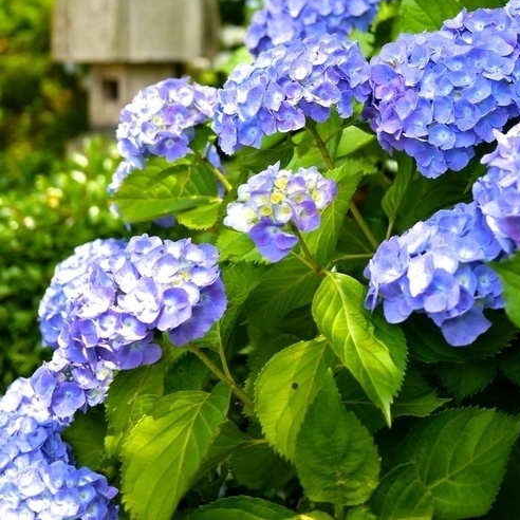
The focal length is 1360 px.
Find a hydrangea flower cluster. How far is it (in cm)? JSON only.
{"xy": [128, 316], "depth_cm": 105.1}
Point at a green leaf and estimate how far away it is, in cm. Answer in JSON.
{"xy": [360, 338], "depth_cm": 104.0}
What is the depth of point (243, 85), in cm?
112.1
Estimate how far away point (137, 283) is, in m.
1.052
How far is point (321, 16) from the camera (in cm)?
131.7
